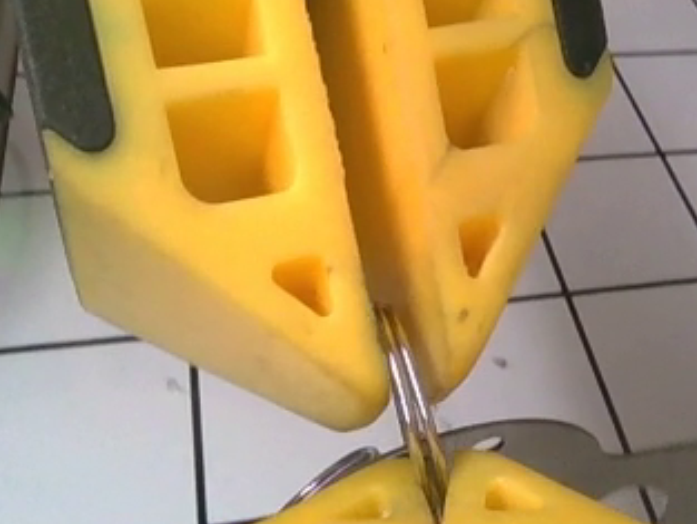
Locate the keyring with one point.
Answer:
(408, 398)

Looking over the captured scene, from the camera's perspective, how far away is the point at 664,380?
451mm

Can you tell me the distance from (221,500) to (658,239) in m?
0.288

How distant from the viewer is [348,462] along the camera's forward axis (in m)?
0.402

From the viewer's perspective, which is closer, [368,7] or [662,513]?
[368,7]

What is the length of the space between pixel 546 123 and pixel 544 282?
0.405 meters

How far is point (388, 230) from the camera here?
93mm

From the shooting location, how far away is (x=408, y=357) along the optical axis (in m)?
0.089

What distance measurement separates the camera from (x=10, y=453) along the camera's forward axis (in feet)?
1.327

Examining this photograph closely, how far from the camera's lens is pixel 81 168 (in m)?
0.078

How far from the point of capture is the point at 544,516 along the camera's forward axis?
77mm

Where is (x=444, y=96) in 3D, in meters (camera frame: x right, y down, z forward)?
(0.010, -0.018, 0.093)

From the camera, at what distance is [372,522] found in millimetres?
78

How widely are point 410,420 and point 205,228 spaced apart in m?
0.028

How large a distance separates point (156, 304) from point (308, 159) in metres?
0.022

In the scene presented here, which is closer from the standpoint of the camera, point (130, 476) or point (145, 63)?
point (145, 63)

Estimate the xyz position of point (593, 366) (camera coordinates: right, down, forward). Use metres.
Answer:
(0.127, 0.054, 0.453)

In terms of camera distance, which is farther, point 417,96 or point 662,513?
point 662,513
